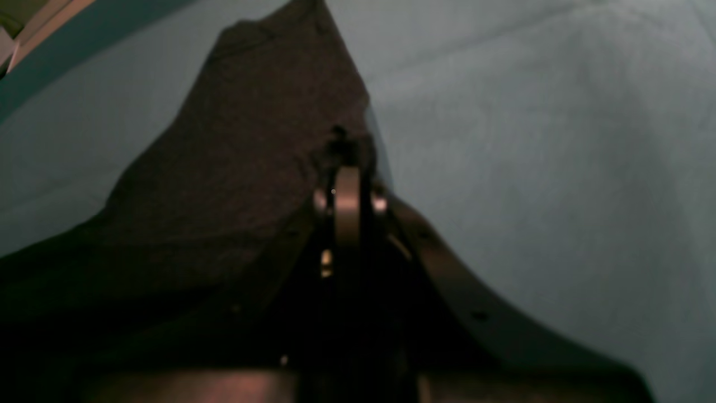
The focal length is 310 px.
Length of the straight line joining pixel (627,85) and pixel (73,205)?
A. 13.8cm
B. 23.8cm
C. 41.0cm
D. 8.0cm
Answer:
C.
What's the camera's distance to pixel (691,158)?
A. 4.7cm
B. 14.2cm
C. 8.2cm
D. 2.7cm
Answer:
B.
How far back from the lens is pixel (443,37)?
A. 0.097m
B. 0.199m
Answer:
B.
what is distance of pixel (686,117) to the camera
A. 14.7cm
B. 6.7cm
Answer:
A.
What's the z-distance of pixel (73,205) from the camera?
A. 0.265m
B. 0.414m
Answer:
A.
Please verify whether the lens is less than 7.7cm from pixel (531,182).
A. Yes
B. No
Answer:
B.
